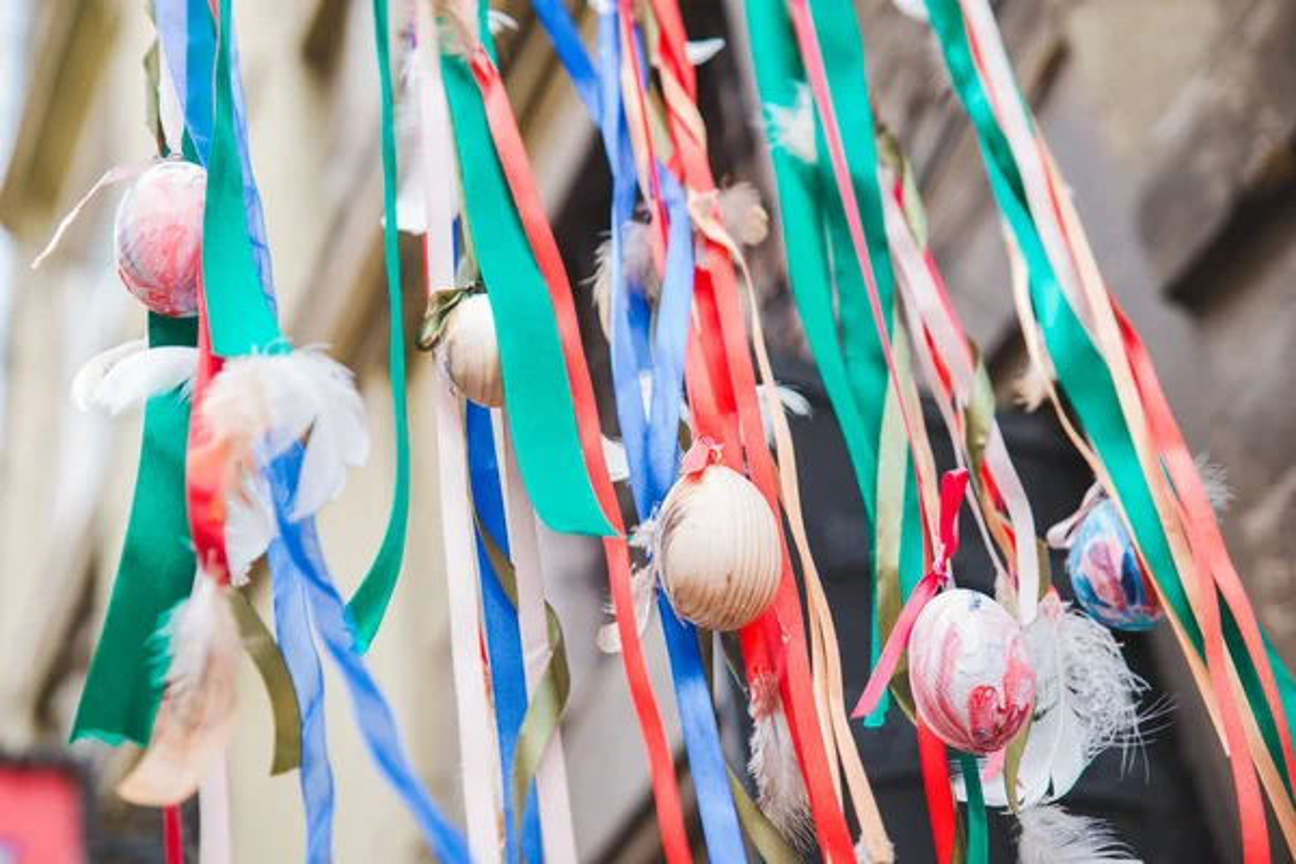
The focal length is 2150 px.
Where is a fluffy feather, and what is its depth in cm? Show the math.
Location: (191, 698)
Opposite edges: (165, 804), (219, 586)
Size in pixels = √((219 − 165)² + (804 − 586)²) = 225 px
Physical size ≈ 7.6 cm
Depth = focal length × physical size / size in pixels = 2150 × 7.6 / 225 = 72.6 cm
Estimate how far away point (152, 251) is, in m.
0.823
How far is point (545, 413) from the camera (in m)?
0.815
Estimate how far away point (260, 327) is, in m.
0.789
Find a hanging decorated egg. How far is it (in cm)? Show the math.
Location: (718, 545)
Opposite edges: (703, 439), (729, 629)
Size in pixels = √((729 − 703)² + (629 − 439)²) = 192 px
Physical size ≈ 6.8 cm
Depth = focal length × physical size / size in pixels = 2150 × 6.8 / 192 = 76.1 cm
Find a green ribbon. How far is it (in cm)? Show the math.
Location: (523, 322)
Opposite edges: (454, 59), (575, 530)
Size in pixels = √((575 − 454)² + (530 − 59)²) = 486 px
Physical size ≈ 18.7 cm
Depth = focal length × physical size / size in pixels = 2150 × 18.7 / 486 = 82.7 cm
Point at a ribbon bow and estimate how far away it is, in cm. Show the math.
Location: (921, 590)
Opposite edges: (865, 716), (966, 469)
Size in pixels = √((966 − 865)² + (716 − 469)²) = 267 px
Physical size ≈ 9.9 cm
Depth = focal length × physical size / size in pixels = 2150 × 9.9 / 267 = 79.7 cm
